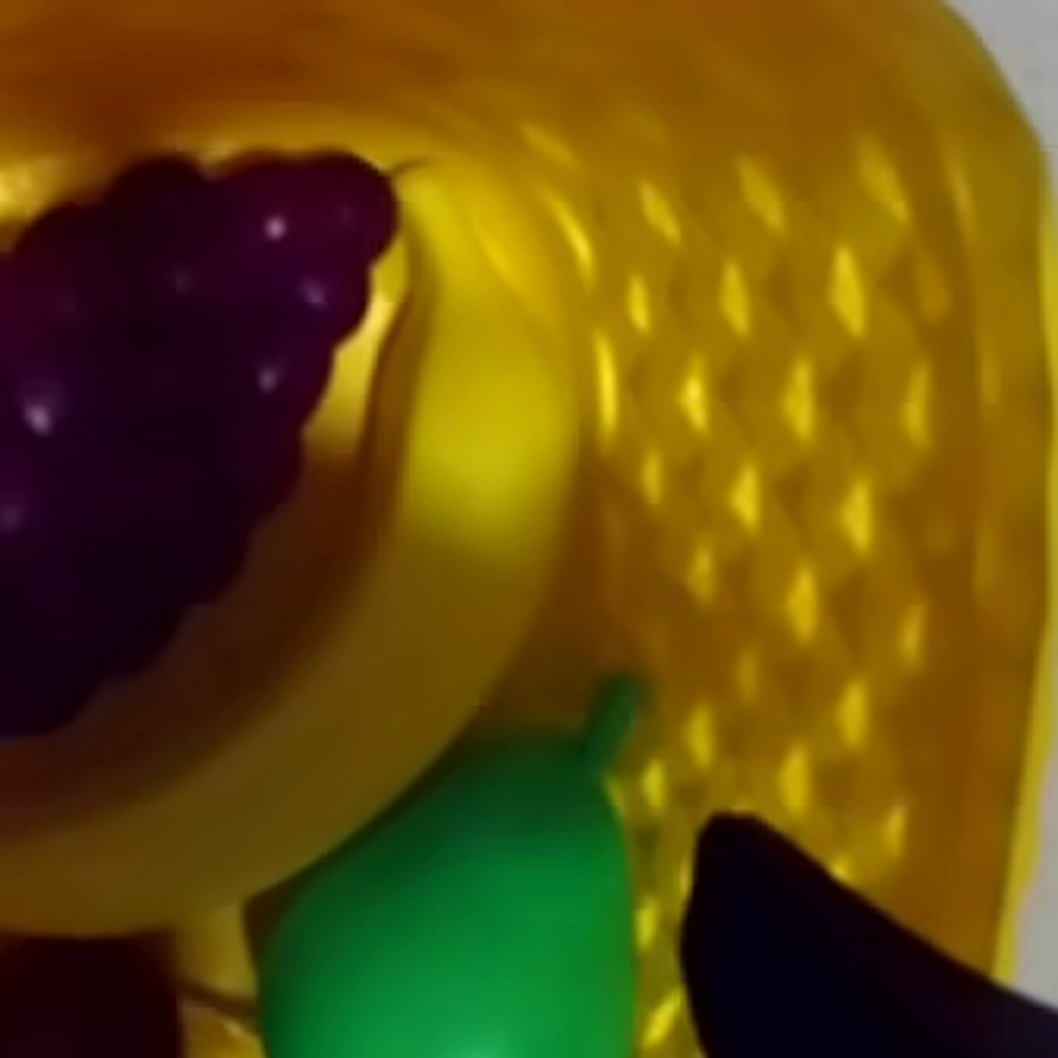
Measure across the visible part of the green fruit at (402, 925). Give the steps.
Real size ≈ 5.3 cm
Edge pixels: (276, 923), (628, 931)
Size in pixels = √((628 - 276)² + (931 - 923)²) = 352 px
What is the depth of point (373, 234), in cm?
17.8
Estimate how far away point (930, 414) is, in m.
0.140
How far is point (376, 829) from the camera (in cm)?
18.2
